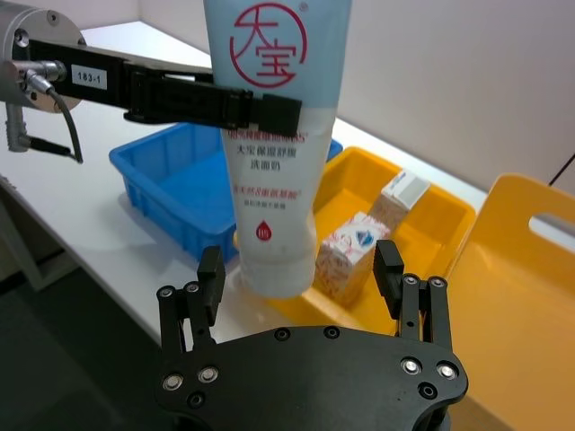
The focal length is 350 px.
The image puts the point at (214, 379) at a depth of 4.2 inches.
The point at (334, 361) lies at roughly 4.3 inches from the camera.
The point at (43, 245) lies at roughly 43.7 inches from the camera.
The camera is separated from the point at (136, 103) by 6.3 inches.
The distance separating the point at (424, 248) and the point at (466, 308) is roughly 3.5 inches.
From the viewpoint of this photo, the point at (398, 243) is 18.0 inches away.
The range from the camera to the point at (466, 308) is 15.9 inches.
